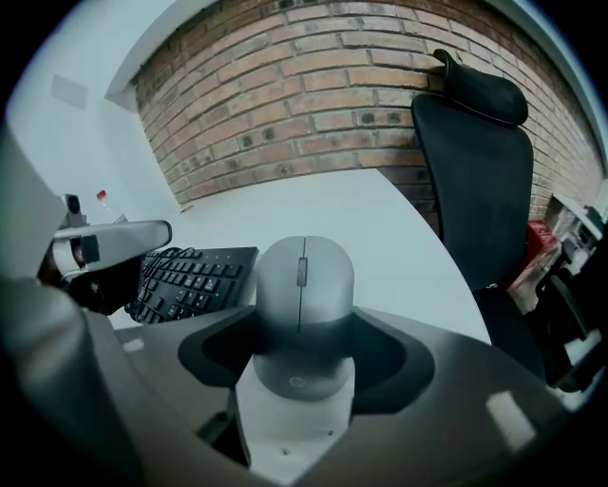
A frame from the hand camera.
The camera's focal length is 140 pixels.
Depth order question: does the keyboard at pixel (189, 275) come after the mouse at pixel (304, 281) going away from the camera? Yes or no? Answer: Yes.
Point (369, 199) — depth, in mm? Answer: I'd estimate 255 mm.
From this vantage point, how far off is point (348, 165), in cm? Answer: The camera is 40.3 cm from point (348, 165).
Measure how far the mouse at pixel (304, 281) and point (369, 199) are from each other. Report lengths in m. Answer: About 0.239 m apart.
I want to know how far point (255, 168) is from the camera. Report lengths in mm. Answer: 451 mm.
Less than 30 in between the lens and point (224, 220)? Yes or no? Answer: Yes.
